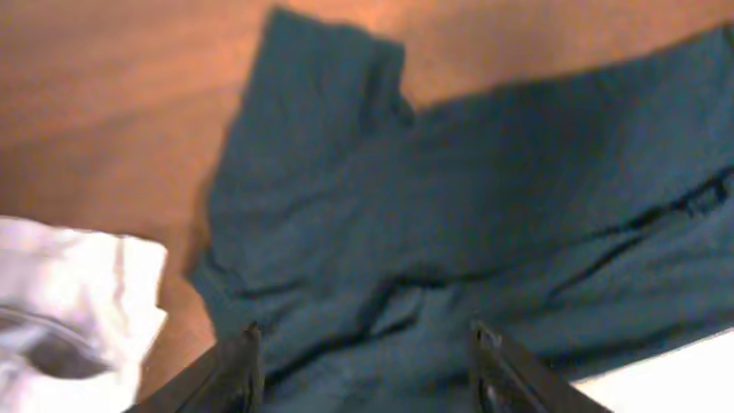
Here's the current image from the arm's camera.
What's the distance to the spot at [142, 263] from the camera position? Measure in cm.
~27.7 centimeters
What's the distance to the shirt at [459, 207] from the camera position? Measure in cm.
~31.3 centimeters
What's the distance to the spot at [83, 98] from the camera position? Measure in cm.
~30.6 centimeters
